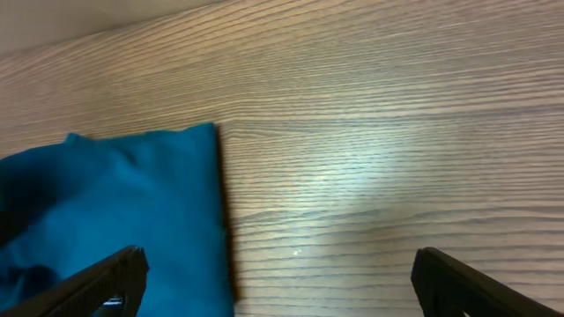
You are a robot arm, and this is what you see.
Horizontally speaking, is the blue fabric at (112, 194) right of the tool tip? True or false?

False

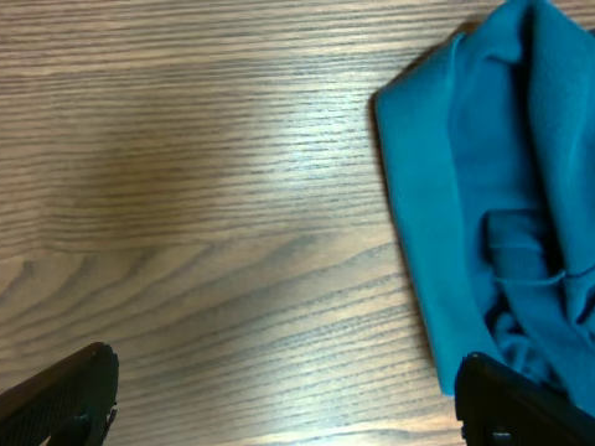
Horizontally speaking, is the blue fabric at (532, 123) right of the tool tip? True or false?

True

